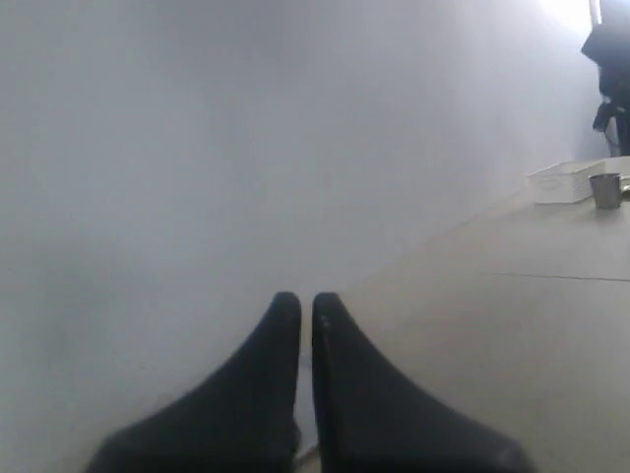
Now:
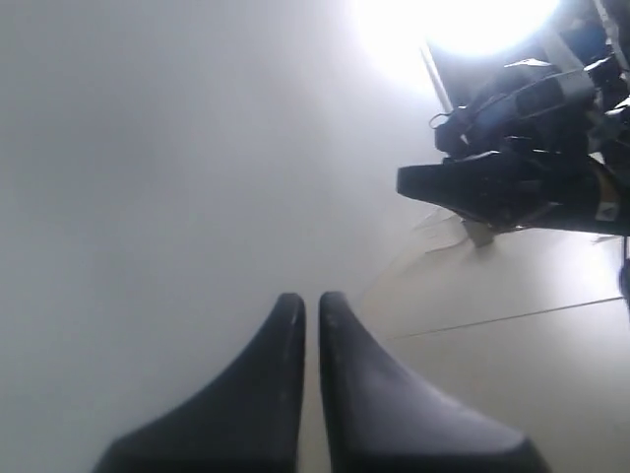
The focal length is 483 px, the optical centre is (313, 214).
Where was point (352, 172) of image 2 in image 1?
[479, 100]
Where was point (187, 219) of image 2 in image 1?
[304, 106]
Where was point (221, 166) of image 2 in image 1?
[348, 60]
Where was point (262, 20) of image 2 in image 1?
out of view
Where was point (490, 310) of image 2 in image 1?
[604, 271]
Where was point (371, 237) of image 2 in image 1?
[481, 174]
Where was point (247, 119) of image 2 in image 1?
[384, 16]
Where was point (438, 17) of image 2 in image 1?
out of view
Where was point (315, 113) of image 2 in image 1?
[455, 26]
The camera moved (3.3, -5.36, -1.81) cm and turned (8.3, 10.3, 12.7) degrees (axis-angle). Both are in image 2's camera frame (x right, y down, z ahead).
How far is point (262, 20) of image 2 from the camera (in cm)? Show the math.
In image 1: out of view, so can't triangulate
Depth ≈ 128.6 cm
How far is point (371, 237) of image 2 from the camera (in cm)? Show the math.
In image 1: (481, 174)
Lens distortion: small
Without the rotation = (481, 174) rotated by (-8.3, -10.3, -12.7) degrees = (384, 219)
Disparity in y = 219 - 237 = -18 px
Pixels from centre = 219 - 214 = 5 px
Depth = (focal length × move down - pixels from centre × move ahead) / disparity = (483 × (-5.36) - 5 × (-1.81)) / (-18) = (-2588.88 - (-9.05)) / (-18) = -2579.83 / (-18) = 143.3 cm
